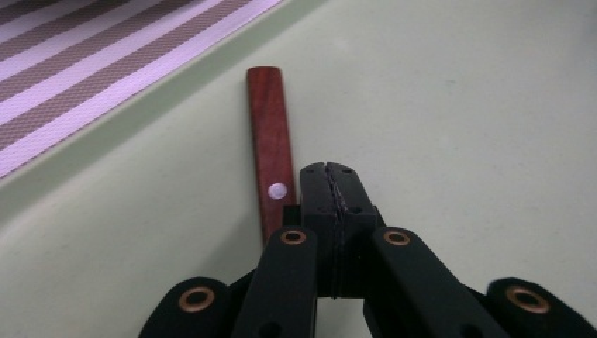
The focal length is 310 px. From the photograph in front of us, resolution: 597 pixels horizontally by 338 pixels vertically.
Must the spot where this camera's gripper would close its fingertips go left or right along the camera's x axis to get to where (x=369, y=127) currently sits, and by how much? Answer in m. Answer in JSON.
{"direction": "right", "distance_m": 0.023}

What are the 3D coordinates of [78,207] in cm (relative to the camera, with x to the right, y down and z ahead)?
(-8.2, 1.4, 11.2)

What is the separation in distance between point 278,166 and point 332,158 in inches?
1.00

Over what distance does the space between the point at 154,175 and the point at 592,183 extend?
0.630 ft

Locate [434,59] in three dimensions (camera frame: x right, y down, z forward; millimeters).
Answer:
(74, -60, 166)

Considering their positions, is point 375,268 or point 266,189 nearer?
point 375,268

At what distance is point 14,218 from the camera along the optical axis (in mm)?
106

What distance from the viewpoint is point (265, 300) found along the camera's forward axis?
0.173 feet

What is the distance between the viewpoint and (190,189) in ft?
0.39

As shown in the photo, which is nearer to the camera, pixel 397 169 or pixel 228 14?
pixel 397 169

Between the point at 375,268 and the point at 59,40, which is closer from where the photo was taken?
the point at 375,268

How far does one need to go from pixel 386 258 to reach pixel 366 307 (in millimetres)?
20

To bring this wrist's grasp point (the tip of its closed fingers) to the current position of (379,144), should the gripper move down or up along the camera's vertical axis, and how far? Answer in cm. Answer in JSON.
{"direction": "up", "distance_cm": 1.9}

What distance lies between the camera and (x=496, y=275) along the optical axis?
11.5 cm

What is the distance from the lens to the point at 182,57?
0.15 metres

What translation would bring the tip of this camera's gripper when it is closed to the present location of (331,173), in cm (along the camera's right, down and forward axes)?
(0.1, -0.6, -1.9)

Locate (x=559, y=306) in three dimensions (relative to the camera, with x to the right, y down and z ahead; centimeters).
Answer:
(4.6, 2.4, 5.3)

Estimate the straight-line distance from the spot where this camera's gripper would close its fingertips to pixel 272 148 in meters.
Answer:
0.03

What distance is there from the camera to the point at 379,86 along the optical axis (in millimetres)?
153

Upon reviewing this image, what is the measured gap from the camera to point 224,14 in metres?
0.17

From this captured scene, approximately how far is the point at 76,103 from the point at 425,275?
15.3 centimetres

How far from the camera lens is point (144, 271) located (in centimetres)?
10.5

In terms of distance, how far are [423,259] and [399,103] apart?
0.10 m

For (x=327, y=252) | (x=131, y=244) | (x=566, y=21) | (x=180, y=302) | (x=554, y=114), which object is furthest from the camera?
(x=566, y=21)

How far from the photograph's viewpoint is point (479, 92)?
158 millimetres

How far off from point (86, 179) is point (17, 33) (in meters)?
0.10

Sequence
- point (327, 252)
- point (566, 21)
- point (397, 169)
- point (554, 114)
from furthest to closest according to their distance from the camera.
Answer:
point (566, 21)
point (554, 114)
point (397, 169)
point (327, 252)
